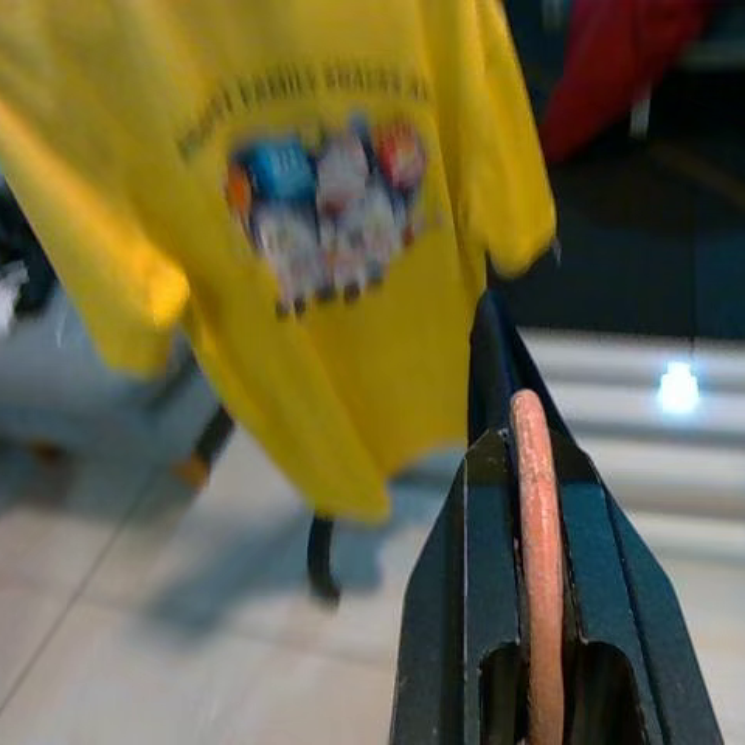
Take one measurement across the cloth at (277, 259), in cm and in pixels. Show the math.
Actual size ≈ 38.7 cm
Opposite edges: (51, 259), (533, 259)
Size in pixels = 533 - 51 = 482 px
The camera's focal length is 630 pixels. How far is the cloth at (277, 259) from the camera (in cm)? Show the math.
Depth = focal length · actual size / size in pixels = 630 · 38.7 / 482 = 50.6 cm
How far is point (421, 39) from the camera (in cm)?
45.7
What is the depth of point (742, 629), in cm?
80.9
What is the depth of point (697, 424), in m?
0.986
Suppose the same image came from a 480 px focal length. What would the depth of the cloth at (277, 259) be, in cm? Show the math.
Depth = focal length · actual size / size in pixels = 480 · 38.7 / 482 = 38.5 cm
